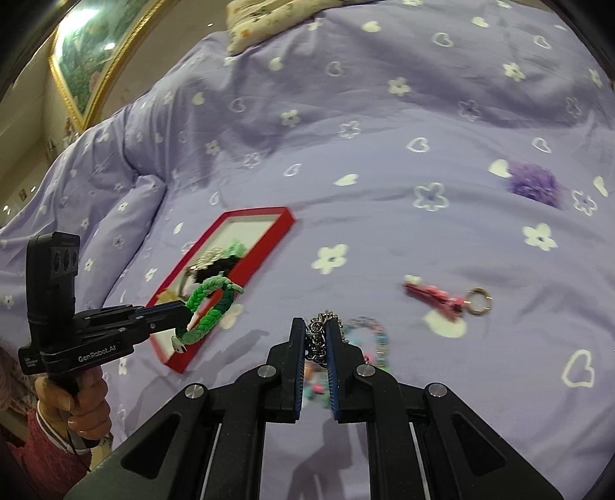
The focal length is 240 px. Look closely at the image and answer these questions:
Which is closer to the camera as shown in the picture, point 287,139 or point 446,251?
point 446,251

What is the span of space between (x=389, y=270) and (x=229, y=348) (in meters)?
0.192

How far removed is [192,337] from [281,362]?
155 mm

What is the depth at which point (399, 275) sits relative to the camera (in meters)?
0.218

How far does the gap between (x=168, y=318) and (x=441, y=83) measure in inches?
20.72

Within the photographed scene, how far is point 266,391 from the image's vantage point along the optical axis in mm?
68

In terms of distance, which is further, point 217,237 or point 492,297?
point 217,237

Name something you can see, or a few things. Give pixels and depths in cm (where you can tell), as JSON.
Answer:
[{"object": "tray", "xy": [261, 245], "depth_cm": 32.3}, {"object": "ring", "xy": [479, 302]}, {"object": "bracelet", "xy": [210, 307]}, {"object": "silver chain", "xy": [318, 339]}, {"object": "purple pompom", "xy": [534, 185]}, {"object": "pink hair clip", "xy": [434, 297], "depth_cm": 17.8}]

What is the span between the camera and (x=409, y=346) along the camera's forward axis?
170mm

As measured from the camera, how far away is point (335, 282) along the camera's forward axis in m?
0.247

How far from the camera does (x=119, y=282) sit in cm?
56.8

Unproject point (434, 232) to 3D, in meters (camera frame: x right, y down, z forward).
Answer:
(0.131, -0.034, 0.229)

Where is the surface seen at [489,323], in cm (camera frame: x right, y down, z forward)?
(14.3, 4.8, 14.8)

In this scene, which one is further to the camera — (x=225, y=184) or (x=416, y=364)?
(x=225, y=184)

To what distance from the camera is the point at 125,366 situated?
11.98 inches

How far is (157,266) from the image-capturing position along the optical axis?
503 mm

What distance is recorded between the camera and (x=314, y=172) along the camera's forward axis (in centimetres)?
40.6

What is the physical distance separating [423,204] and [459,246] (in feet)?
0.254
